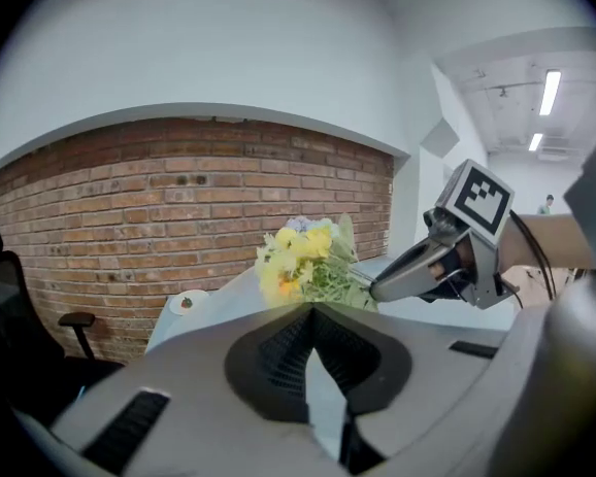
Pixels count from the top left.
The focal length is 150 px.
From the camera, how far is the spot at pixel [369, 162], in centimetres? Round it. I'd estimate 75 cm.
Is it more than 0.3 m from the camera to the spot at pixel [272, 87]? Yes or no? Yes.
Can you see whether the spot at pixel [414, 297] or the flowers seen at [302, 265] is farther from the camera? The spot at pixel [414, 297] is deeper.
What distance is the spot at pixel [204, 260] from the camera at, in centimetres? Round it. It's about 55 cm away.
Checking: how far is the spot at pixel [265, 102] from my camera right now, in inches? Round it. Maybe 15 in.
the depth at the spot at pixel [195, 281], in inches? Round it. 22 in, roughly.
